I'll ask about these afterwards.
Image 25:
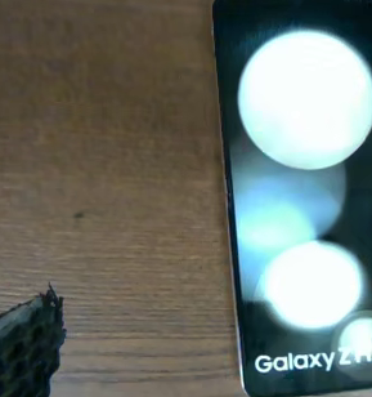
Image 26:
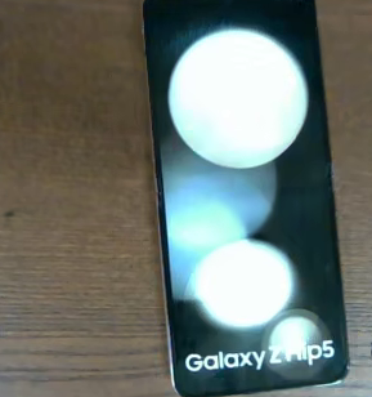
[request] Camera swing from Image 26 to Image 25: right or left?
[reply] Left
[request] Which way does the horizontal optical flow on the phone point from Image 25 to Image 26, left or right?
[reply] Left
